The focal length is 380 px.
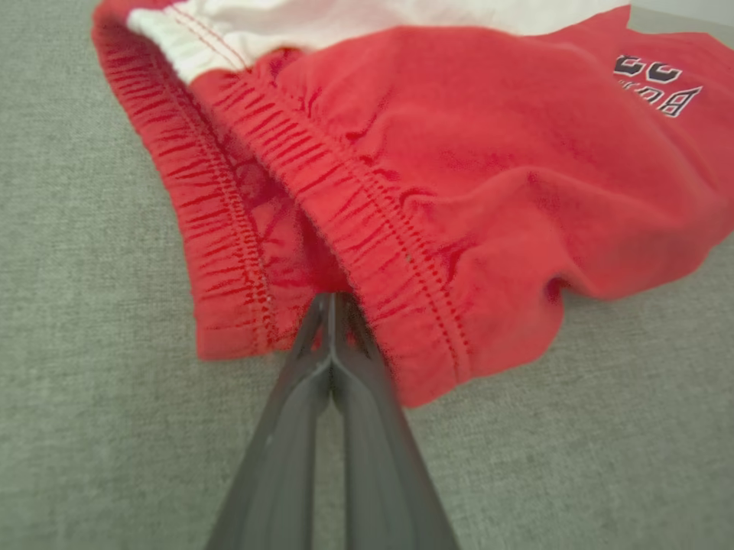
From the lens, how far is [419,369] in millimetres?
86

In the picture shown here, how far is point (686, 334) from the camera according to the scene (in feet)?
0.47

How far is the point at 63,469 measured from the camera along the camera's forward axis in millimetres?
78

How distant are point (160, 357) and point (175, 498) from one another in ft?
0.11

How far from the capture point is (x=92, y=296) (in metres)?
0.09

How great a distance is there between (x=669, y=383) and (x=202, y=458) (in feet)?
0.49

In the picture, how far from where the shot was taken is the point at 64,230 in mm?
99

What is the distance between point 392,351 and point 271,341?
0.03 meters

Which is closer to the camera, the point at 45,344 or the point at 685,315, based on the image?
the point at 45,344

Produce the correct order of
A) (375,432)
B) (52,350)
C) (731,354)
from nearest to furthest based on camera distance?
(375,432) → (52,350) → (731,354)

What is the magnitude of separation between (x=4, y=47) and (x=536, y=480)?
242 mm

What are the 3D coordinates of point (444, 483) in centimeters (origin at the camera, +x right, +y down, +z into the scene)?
(2.0, 5.5, 10.2)

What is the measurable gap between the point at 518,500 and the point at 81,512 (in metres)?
0.11

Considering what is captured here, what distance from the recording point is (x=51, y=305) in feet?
0.29

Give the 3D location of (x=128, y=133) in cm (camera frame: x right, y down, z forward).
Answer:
(-8.3, -4.9, 11.8)

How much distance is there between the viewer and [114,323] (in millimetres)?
93

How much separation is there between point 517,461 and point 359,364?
64 mm

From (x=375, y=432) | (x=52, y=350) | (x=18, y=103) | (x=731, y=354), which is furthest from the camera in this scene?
(x=731, y=354)

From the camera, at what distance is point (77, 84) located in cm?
12.3

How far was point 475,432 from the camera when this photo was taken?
0.357 ft

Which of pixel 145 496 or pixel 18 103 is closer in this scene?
pixel 145 496

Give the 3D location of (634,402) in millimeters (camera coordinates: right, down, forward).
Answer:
(85, 41, 127)

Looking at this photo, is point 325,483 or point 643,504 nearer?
point 325,483
